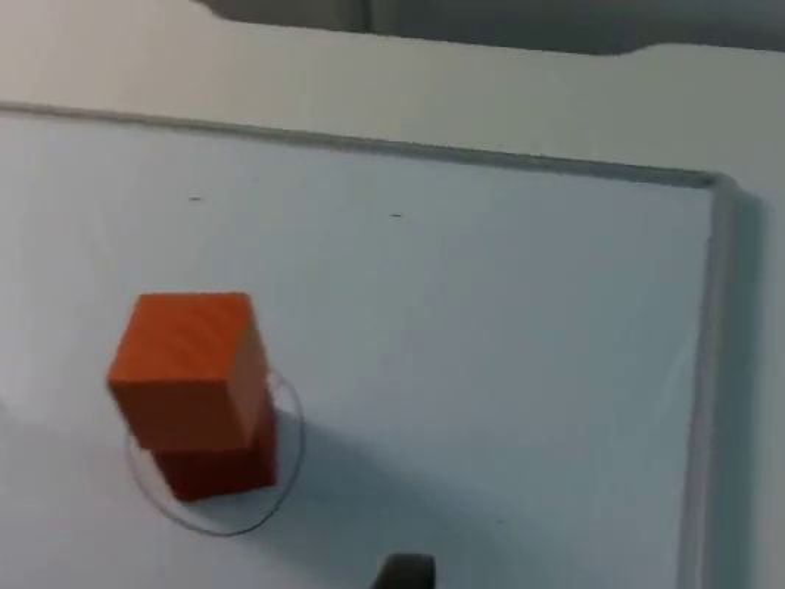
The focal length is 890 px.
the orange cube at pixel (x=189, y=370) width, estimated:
7.0 centimetres.
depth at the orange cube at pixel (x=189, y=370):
36.8 centimetres.
